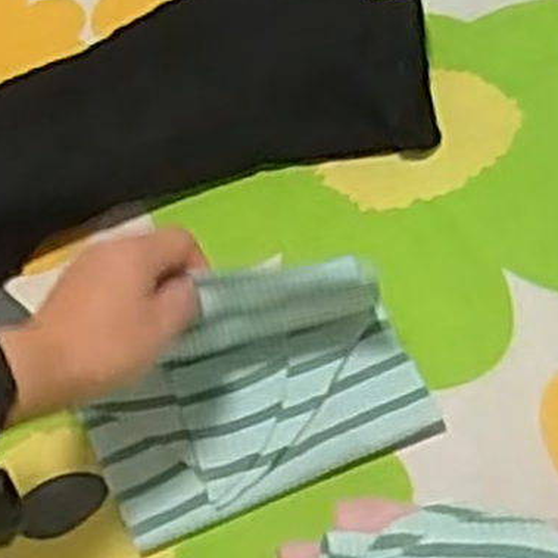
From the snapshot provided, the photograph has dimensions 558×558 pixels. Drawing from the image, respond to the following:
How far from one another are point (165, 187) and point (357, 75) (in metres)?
0.139

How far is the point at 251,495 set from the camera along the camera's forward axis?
2.031 feet

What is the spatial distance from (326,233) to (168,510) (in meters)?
0.195

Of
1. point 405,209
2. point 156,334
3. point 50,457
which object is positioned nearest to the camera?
point 156,334

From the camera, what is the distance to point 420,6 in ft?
2.567

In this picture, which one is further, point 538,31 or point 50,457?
point 538,31

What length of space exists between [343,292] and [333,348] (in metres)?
0.055

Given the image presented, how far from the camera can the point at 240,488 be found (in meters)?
0.620

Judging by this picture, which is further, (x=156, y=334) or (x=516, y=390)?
(x=516, y=390)

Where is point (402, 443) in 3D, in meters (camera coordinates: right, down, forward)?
(0.066, 0.088, 0.630)

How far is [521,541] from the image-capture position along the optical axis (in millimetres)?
532

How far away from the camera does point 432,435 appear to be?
63.3 centimetres

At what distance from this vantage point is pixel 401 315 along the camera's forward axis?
675mm

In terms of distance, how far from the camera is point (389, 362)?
25.79 inches

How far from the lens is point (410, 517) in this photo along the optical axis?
0.551 meters

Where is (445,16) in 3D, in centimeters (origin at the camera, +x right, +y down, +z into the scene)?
(11.2, -17.7, 78.8)

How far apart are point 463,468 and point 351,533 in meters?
0.105

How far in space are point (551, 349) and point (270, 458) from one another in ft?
0.554

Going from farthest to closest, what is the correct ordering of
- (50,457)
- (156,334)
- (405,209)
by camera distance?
(405,209) → (50,457) → (156,334)

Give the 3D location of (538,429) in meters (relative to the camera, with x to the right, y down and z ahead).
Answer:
(0.138, 0.080, 0.635)

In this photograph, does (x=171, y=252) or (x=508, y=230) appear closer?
(x=171, y=252)

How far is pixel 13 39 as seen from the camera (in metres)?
0.819
